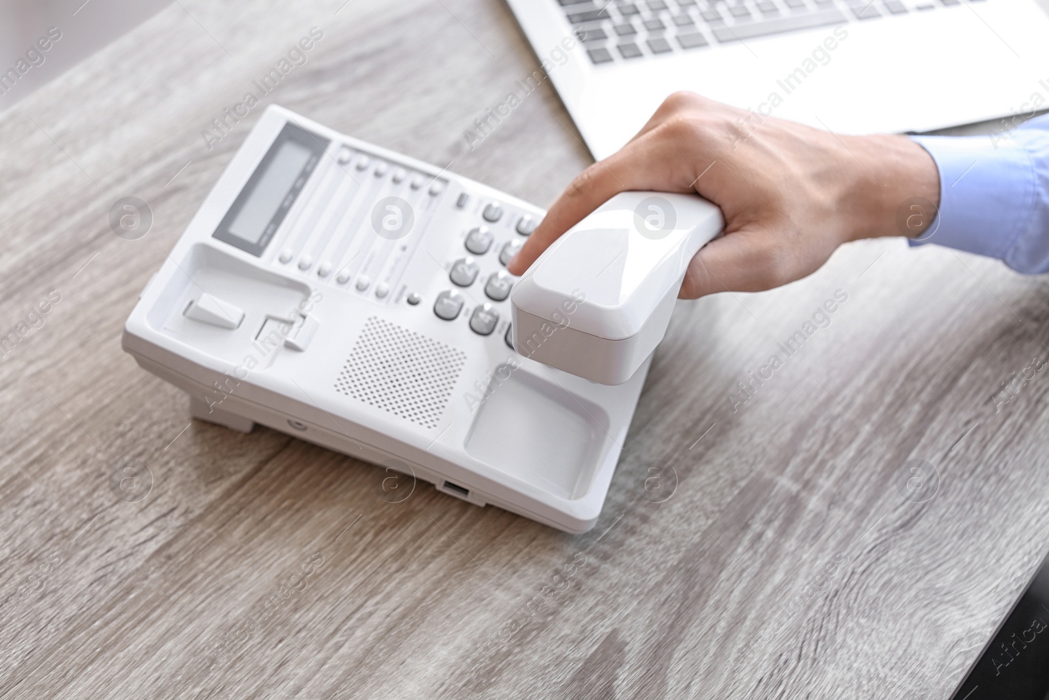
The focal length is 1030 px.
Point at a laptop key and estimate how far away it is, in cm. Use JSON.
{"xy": [777, 25], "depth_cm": 54.6}
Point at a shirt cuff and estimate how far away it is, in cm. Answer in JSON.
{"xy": [980, 194], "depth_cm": 47.6}
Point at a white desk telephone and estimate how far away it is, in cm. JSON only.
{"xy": [417, 320], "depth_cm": 43.7}
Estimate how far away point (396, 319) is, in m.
0.44
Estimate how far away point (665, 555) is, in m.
0.43
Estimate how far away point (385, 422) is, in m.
0.41
